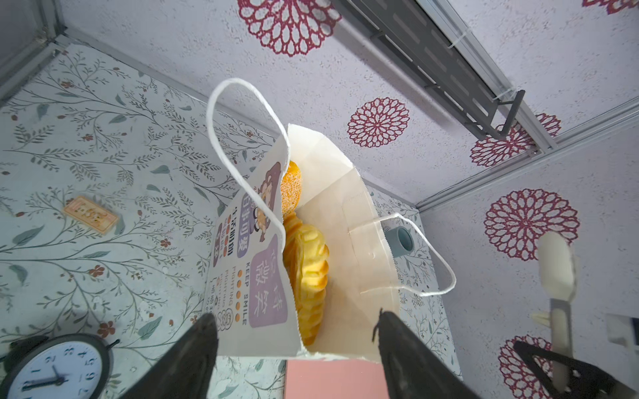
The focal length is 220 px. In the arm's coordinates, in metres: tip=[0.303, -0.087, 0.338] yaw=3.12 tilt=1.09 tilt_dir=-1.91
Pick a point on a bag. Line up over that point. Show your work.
Bag: pixel (249, 301)
Going straight down, the gripper lands at: (181, 336)
Offset right in the picture ~ 0.035 m
Offset up in the picture ~ 0.030 m
Picture right, in the arm's axes = (cos(yaw), sin(yaw)) = (cos(3.12), sin(3.12)) = (-1.000, 0.022)
Picture up, in the arm's axes = (-sin(yaw), cos(yaw)) = (-0.022, -1.000)
Move = offset right * picture right + offset up * picture up = 0.035 * (-1.000, 0.022) + 0.030 * (-0.022, -1.000) = (-0.036, -0.029) m
Goal = tip + move = (0.303, -0.087) + (-0.036, -0.029) = (0.267, -0.116) m
Length of the move = sqrt((-0.036)**2 + (-0.029)**2) = 0.046 m
Lined up to begin with (within 0.02 m)? 0.046 >= 0.02, so no
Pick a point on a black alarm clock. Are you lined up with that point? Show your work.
Black alarm clock: pixel (56, 367)
Going straight down, the gripper lands at: (181, 336)
Offset right in the picture ~ -0.124 m
Offset up in the picture ~ -0.029 m
Picture right, in the arm's axes = (cos(yaw), sin(yaw)) = (cos(3.12), sin(3.12)) = (-1.000, 0.022)
Picture up, in the arm's axes = (-sin(yaw), cos(yaw)) = (-0.022, -1.000)
Move = offset right * picture right + offset up * picture up = -0.124 * (-1.000, 0.022) + (-0.029) * (-0.022, -1.000) = (0.125, 0.026) m
Goal = tip + move = (0.303, -0.087) + (0.125, 0.026) = (0.428, -0.061) m
Length of the move = sqrt(0.125**2 + 0.026**2) = 0.128 m
Lined up (within 0.02 m)? 0.128 >= 0.02, so no
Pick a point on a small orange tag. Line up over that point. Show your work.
Small orange tag: pixel (87, 212)
Going straight down, the gripper lands at: (181, 336)
Offset right in the picture ~ -0.164 m
Offset up in the picture ~ 0.148 m
Picture right, in the arm's axes = (cos(yaw), sin(yaw)) = (cos(3.12), sin(3.12)) = (-1.000, 0.022)
Picture up, in the arm's axes = (-sin(yaw), cos(yaw)) = (-0.022, -1.000)
Move = offset right * picture right + offset up * picture up = -0.164 * (-1.000, 0.022) + 0.148 * (-0.022, -1.000) = (0.161, -0.152) m
Goal = tip + move = (0.303, -0.087) + (0.161, -0.152) = (0.464, -0.239) m
Length of the move = sqrt(0.161**2 + (-0.152)**2) = 0.221 m
Lined up to begin with (within 0.02 m)? 0.221 >= 0.02, so no
